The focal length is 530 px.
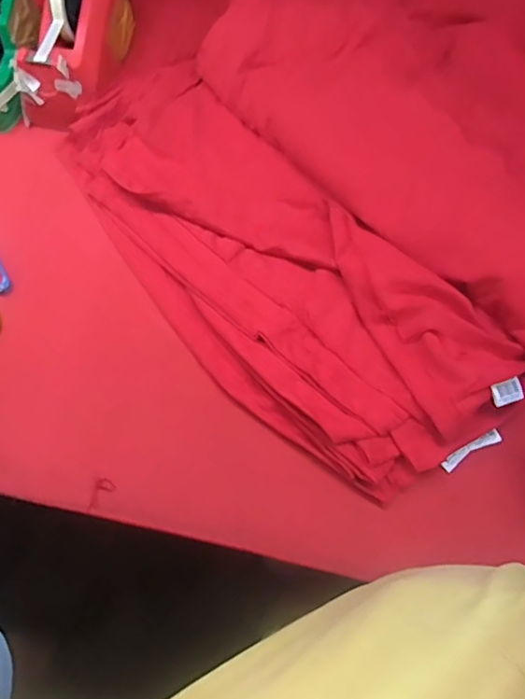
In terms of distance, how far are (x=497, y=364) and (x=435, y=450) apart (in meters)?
0.10

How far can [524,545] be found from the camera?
48.8cm

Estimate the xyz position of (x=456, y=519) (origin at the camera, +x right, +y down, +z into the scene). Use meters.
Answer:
(0.181, 0.159, 0.498)

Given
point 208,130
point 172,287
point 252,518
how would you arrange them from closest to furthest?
point 252,518 → point 172,287 → point 208,130

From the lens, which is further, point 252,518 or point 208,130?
point 208,130

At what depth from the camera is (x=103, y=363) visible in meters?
0.55

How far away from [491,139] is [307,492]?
16.38 inches

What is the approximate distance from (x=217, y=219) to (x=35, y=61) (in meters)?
0.26

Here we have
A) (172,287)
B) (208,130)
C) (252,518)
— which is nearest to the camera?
(252,518)

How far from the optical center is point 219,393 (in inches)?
20.96

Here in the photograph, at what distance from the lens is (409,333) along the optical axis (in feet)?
1.67

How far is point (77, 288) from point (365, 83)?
1.254 feet

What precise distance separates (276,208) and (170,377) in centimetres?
21.5

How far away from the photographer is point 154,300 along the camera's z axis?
56.0 cm

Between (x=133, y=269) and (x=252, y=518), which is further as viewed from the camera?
(x=133, y=269)

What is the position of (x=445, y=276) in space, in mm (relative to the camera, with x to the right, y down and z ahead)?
(179, -71, 521)

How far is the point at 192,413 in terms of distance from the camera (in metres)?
0.53

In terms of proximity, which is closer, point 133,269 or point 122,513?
point 122,513

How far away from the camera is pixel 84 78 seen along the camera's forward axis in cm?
60.7

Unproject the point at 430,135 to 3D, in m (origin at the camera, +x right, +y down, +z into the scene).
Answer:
(0.180, -0.229, 0.568)

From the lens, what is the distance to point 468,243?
1.723ft

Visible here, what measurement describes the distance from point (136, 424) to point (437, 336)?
0.30 m

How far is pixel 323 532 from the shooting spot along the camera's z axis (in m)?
0.49
